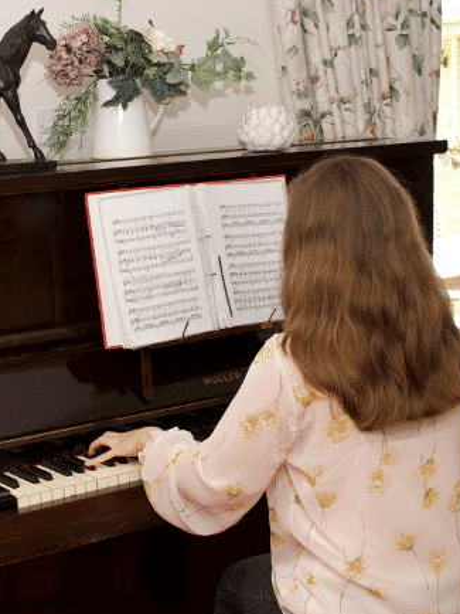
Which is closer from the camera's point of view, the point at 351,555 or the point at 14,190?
the point at 351,555

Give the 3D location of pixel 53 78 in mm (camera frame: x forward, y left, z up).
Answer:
(2564, 413, 530)

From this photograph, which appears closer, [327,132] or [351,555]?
[351,555]

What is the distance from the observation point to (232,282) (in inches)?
97.9

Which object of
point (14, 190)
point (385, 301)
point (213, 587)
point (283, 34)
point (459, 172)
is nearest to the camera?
point (385, 301)

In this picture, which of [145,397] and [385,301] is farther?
[145,397]

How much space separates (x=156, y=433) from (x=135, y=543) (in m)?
0.51

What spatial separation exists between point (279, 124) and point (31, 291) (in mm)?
778

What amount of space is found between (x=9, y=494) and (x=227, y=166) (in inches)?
36.6

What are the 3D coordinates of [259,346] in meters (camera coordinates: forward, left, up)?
(2.64, -0.07, -0.09)

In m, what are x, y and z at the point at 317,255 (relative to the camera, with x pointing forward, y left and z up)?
(1.81, -0.14, 0.08)

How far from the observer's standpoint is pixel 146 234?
238 cm

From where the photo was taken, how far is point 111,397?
2.37m

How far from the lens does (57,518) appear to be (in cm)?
204

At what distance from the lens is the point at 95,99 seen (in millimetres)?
2679

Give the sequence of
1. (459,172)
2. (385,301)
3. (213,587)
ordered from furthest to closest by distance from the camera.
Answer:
1. (459,172)
2. (213,587)
3. (385,301)

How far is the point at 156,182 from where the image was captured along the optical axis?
2.47 m

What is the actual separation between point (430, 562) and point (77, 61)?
4.43ft

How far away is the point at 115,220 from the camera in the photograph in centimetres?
235

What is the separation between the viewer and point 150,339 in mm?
2351

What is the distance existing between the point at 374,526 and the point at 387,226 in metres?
0.49

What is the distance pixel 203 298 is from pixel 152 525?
20.7 inches

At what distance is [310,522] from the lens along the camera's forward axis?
1884mm
